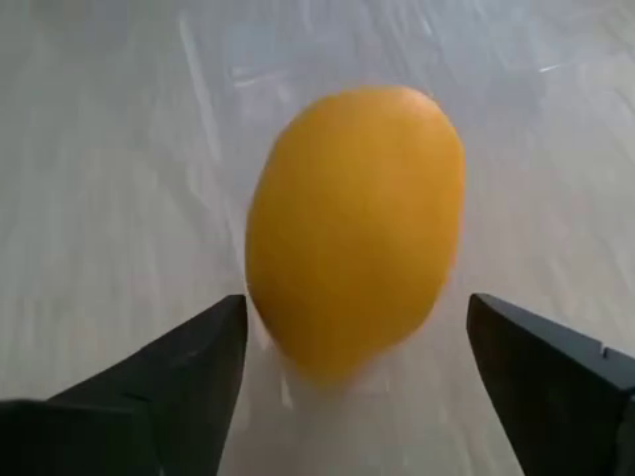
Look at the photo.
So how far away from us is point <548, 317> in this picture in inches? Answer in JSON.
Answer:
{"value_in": 5.2}
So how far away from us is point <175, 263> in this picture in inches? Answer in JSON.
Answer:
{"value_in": 5.8}
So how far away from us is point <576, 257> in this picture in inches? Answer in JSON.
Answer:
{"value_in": 5.5}
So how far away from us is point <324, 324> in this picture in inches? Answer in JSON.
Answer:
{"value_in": 3.8}
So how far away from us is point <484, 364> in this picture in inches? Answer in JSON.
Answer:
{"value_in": 3.8}
